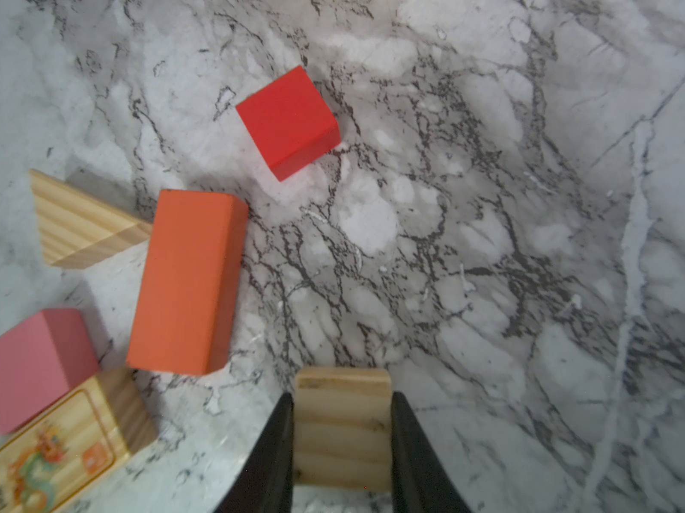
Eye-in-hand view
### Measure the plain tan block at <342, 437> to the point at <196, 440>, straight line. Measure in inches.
2.3 inches.

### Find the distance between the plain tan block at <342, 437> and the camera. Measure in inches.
3.4 inches.

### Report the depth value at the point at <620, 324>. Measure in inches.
4.0 inches.

